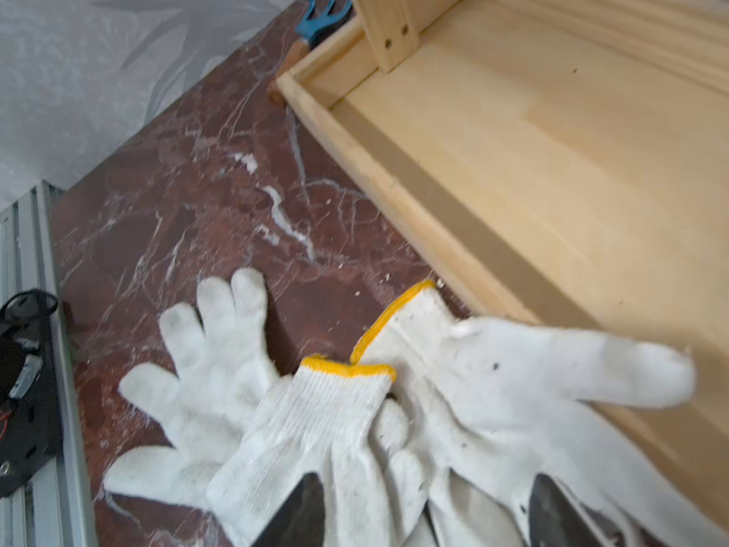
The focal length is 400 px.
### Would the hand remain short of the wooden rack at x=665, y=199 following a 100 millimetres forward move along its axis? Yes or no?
yes

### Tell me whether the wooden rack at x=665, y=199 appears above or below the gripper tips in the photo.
above

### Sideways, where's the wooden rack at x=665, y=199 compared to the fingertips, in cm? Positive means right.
15.2

